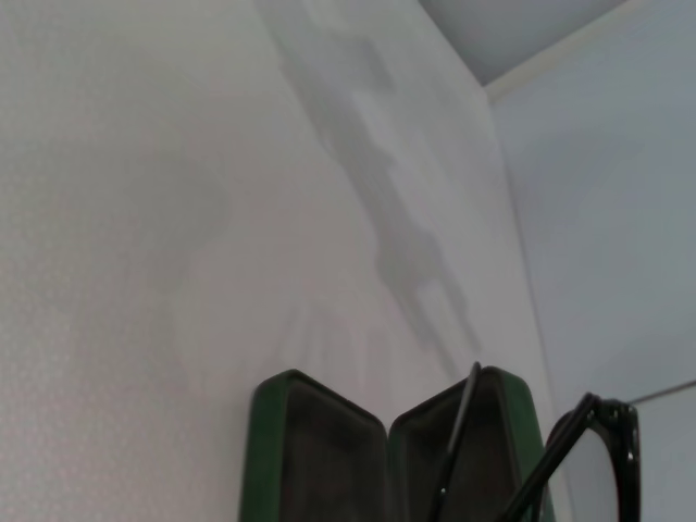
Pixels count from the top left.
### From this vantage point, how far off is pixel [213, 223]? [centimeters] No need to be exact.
It's roughly 26 centimeters from the lens.

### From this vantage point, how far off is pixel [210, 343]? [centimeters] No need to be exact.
It's roughly 24 centimeters from the lens.

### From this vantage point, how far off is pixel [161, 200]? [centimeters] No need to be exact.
It's roughly 24 centimeters from the lens.

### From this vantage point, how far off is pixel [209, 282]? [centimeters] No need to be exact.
It's roughly 25 centimeters from the lens.

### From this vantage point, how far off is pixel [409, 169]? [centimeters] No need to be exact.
It's roughly 43 centimeters from the lens.

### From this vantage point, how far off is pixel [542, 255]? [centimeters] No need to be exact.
It's roughly 51 centimeters from the lens.

